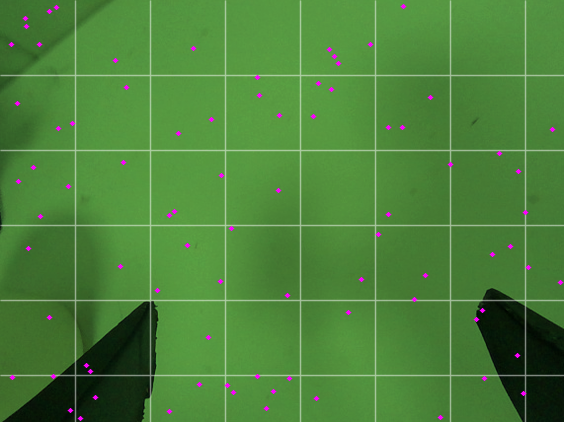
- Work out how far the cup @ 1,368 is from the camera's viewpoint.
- 176 millimetres.
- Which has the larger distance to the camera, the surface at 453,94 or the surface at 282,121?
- The surface at 282,121.
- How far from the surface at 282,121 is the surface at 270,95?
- 26 millimetres.
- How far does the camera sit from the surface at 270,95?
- 273 millimetres.
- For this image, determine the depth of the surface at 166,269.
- 248 millimetres.
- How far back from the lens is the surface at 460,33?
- 239 millimetres.
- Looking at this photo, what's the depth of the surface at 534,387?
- 83 millimetres.
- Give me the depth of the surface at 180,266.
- 246 millimetres.
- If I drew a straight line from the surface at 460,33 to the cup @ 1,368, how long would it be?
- 305 millimetres.
